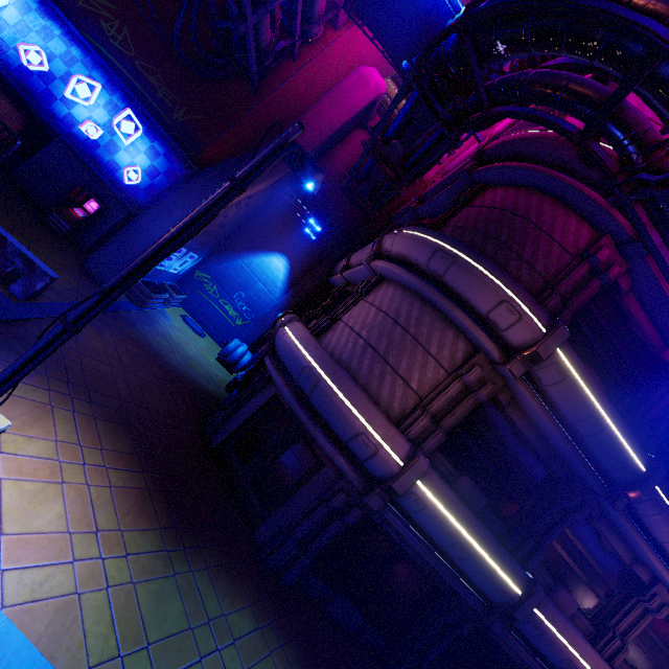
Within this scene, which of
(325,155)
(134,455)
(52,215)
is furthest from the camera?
(325,155)

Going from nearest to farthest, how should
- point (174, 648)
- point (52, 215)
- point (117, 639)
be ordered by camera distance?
point (117, 639), point (174, 648), point (52, 215)

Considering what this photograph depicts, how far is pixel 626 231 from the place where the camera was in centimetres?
858

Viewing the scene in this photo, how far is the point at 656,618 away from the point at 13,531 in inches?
677

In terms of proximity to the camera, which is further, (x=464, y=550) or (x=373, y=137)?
(x=373, y=137)

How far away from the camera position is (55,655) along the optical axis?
3861 millimetres

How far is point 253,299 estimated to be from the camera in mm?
20688

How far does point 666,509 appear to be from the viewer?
30.4 feet

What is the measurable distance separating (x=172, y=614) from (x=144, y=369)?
713 cm

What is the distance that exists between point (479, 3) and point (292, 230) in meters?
13.9

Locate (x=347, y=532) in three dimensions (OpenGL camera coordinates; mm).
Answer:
(358, -5427, -9164)

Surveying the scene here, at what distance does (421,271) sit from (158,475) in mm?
8295

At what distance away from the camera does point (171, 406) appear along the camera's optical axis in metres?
10.3

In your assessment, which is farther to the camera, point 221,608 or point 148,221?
point 148,221

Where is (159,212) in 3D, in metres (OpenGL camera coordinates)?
(-6.64, 4.62, -12.69)

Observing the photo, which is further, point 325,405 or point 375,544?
point 375,544

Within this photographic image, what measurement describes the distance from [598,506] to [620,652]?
16.3 feet

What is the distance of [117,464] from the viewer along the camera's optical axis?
6773 millimetres

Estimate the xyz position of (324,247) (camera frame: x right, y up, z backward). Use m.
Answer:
(-0.63, 5.50, -21.06)

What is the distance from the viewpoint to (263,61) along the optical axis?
1285cm

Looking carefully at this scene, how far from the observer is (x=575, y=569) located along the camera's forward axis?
10516mm

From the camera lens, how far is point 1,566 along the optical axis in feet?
13.3

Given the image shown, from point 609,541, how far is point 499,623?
4.79m
